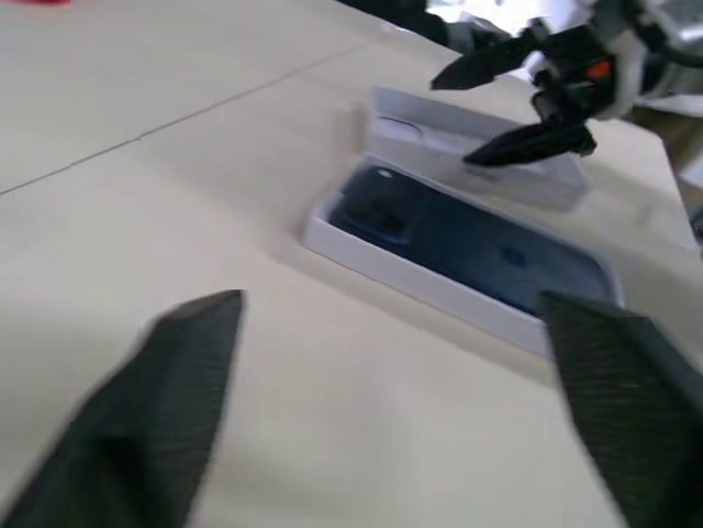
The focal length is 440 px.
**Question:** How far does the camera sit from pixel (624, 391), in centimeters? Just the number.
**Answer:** 6.9

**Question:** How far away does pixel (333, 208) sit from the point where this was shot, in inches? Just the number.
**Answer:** 8.7

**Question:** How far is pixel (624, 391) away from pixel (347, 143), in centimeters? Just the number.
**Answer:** 30.0

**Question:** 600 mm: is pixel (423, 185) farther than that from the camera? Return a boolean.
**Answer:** False

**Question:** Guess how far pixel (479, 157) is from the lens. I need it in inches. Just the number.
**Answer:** 12.3

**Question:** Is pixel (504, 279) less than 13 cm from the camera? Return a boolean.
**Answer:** False

